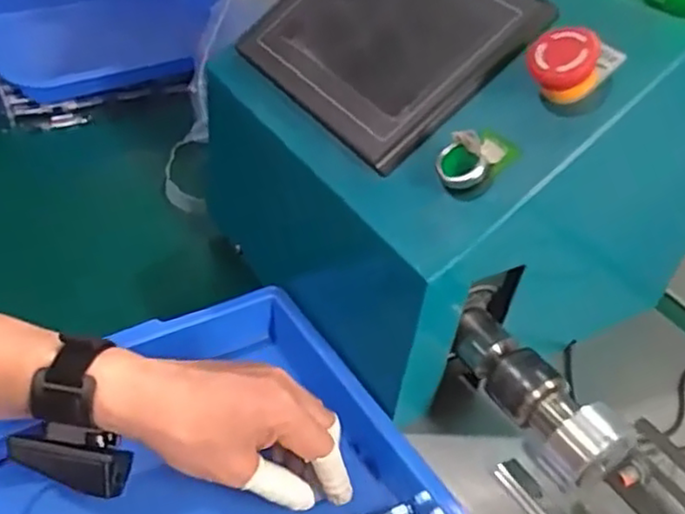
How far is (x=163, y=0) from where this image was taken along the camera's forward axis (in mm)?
1048

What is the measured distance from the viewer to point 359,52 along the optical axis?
1.561 ft

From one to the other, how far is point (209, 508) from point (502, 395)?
20.1 centimetres

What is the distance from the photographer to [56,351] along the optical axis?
382mm

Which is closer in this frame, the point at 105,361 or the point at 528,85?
the point at 105,361

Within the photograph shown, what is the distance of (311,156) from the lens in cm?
47.2

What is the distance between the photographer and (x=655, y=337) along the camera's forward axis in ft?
1.891

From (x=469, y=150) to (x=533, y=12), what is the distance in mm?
109

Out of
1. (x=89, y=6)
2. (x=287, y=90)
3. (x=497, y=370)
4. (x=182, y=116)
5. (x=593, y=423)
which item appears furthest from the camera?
(x=89, y=6)

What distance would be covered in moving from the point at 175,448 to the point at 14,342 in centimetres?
11.3

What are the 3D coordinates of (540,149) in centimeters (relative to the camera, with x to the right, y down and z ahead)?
(11.2, -6.1, 39.8)

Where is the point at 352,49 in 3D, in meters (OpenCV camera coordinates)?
(0.006, -0.141, 0.476)

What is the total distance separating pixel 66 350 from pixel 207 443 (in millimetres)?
96

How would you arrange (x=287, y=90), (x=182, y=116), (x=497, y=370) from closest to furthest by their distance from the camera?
(x=497, y=370)
(x=287, y=90)
(x=182, y=116)

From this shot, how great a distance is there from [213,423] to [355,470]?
130mm

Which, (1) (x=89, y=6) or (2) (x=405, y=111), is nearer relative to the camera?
(2) (x=405, y=111)

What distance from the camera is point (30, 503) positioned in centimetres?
41.8

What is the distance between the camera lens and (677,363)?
1.816 feet

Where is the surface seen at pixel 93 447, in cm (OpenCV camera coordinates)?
(-14.7, 11.3, 39.0)

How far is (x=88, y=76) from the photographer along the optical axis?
2.540ft

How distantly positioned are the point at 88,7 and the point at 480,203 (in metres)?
0.826

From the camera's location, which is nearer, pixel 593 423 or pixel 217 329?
pixel 593 423

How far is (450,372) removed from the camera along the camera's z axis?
1.667 ft
